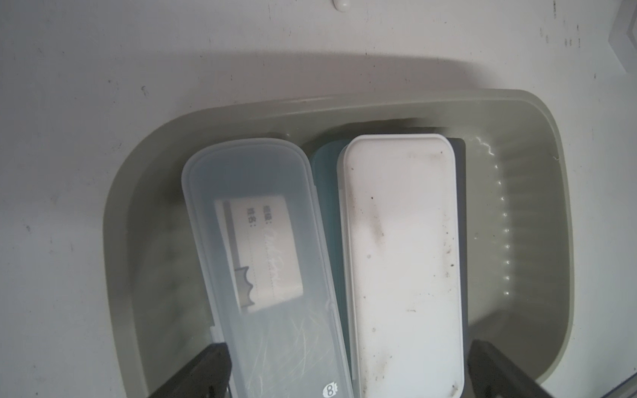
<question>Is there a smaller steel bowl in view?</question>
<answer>no</answer>
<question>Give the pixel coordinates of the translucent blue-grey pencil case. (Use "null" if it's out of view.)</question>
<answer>(x=262, y=237)</answer>
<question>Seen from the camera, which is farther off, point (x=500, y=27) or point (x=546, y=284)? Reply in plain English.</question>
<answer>For point (x=500, y=27) versus point (x=546, y=284), the deeper object is point (x=500, y=27).</answer>
